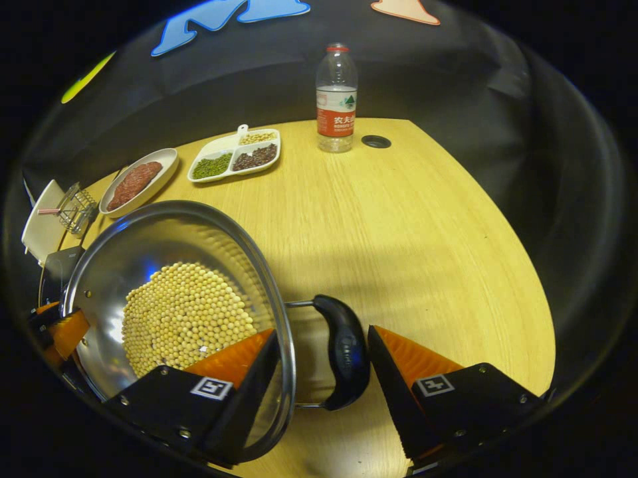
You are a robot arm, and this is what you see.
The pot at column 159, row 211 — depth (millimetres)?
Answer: 164 millimetres
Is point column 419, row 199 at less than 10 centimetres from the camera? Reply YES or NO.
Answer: NO
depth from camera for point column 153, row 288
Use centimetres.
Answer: 18.2 centimetres
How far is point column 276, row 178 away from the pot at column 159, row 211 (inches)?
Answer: 6.6 inches
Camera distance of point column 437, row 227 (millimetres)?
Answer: 220 millimetres
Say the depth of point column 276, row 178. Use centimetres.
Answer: 28.5 centimetres
